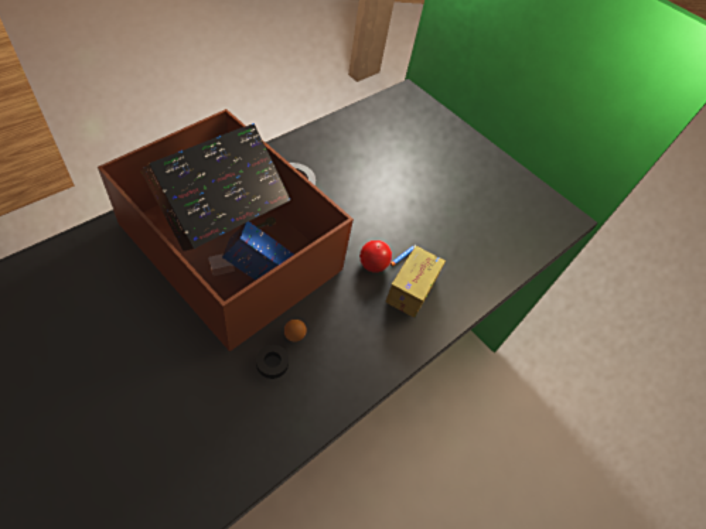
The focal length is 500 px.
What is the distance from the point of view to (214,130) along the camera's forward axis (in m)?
1.100

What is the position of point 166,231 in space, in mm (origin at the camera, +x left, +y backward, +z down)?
(408, -1084, -72)

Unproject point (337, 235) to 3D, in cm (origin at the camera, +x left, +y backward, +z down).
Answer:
(3.0, -95.3, -5.5)

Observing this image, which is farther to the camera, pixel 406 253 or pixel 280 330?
pixel 406 253

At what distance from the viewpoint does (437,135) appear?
1.401 metres

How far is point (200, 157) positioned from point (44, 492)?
60.0 centimetres

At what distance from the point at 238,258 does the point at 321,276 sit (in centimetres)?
17.5

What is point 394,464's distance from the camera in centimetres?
159.3

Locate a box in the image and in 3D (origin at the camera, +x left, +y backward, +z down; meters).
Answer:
(415, 282), at (-0.124, -1.014, 0.036)

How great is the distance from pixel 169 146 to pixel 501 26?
2.726 feet

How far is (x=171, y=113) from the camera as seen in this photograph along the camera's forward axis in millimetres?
2391

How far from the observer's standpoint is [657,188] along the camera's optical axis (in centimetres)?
254.6

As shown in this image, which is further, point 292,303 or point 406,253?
point 406,253

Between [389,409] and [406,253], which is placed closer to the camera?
[406,253]

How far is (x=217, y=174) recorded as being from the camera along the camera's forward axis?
2.999 feet

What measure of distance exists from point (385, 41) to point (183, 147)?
1.911 meters

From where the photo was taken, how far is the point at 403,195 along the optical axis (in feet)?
4.094

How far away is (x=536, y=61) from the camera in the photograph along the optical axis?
3.933 ft
